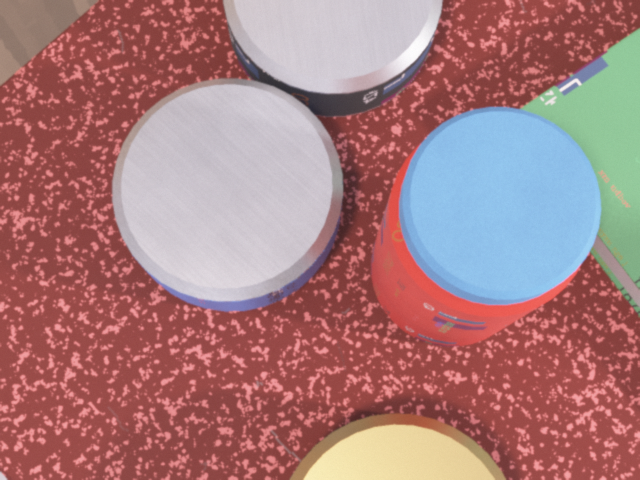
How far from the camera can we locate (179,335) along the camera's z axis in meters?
0.376

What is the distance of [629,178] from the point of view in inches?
14.63

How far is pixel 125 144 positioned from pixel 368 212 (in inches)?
3.89

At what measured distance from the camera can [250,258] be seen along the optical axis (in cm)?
34.7

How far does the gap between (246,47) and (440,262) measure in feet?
0.461

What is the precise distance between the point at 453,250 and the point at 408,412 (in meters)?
0.120

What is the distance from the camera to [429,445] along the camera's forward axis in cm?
33.4

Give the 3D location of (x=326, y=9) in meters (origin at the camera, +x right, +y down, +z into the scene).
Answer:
(0.002, -0.087, 0.367)

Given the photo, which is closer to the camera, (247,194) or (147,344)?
(247,194)

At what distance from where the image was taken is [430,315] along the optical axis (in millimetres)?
313

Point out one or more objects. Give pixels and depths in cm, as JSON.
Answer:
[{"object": "can", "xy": [229, 194], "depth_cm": 35.2}]

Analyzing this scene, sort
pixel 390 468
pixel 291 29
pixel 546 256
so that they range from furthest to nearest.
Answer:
1. pixel 291 29
2. pixel 390 468
3. pixel 546 256

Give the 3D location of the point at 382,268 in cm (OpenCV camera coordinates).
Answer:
(2.1, 1.0, 33.1)

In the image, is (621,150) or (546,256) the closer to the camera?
(546,256)

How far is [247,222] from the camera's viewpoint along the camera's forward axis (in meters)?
0.350

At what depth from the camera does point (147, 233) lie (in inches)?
13.72

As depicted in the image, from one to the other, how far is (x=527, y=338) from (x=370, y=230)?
7.4cm

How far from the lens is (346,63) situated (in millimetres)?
363
